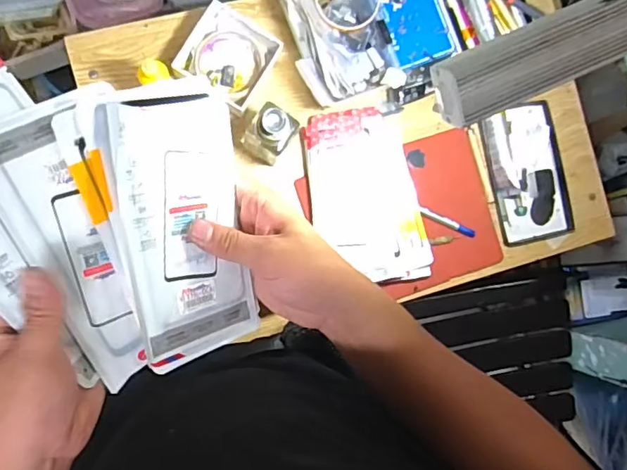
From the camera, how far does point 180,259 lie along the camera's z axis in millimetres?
381

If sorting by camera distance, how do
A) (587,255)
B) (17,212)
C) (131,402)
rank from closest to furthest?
1. (17,212)
2. (131,402)
3. (587,255)

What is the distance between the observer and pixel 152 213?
1.189ft

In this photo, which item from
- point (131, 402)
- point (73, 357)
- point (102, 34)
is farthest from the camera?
point (102, 34)

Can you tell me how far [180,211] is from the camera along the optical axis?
1.228 ft

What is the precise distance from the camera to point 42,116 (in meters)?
0.319

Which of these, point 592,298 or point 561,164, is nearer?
point 561,164

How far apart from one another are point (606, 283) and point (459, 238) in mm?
505

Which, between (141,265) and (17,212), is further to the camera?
(141,265)

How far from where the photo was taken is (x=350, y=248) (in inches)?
27.67

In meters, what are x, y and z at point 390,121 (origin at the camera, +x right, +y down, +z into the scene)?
(0.103, -0.152, 0.710)

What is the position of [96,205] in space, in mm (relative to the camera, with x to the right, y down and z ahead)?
(-141, -19, 345)

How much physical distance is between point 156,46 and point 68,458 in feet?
1.703

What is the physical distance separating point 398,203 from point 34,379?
48.8 cm

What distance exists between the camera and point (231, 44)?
2.241 ft

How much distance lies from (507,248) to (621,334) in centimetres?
43.1

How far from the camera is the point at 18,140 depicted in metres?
0.316

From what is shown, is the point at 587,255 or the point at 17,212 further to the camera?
the point at 587,255

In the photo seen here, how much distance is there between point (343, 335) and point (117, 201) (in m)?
0.187

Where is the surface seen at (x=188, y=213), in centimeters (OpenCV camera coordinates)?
(-8.9, -1.5, 37.9)

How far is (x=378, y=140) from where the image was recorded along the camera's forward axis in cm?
69.5

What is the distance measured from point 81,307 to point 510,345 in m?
0.933

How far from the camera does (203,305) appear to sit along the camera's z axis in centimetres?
39.8
